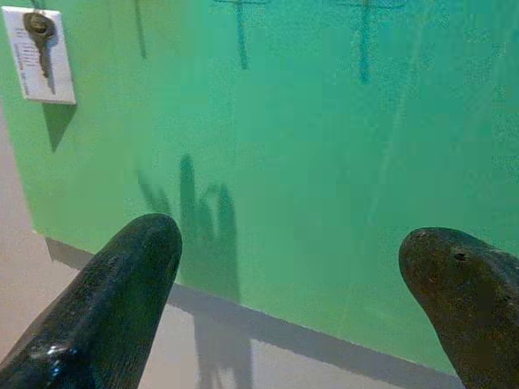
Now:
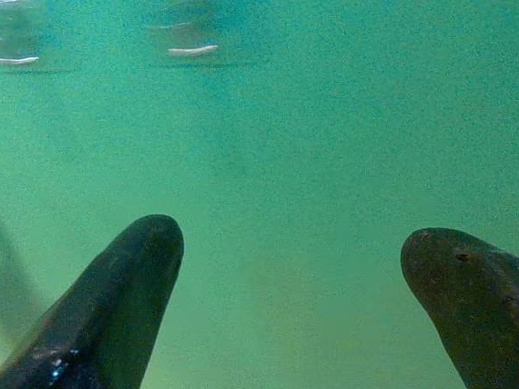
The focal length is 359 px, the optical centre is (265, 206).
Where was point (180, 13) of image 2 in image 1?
out of view
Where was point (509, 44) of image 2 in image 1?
out of view
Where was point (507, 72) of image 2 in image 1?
out of view
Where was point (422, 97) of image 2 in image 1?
[508, 37]
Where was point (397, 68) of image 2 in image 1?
[497, 19]
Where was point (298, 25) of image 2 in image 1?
out of view
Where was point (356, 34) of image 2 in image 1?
out of view
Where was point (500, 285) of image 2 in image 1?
on the gripper
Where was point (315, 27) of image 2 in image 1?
out of view
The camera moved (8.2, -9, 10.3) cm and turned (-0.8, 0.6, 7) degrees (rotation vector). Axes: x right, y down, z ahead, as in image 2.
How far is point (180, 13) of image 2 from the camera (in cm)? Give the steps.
Same point in image 1: out of view, so can't triangulate
Depth ≈ 13.0 cm
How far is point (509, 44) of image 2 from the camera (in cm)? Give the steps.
Same point in image 1: out of view, so can't triangulate
Depth ≈ 10.8 cm
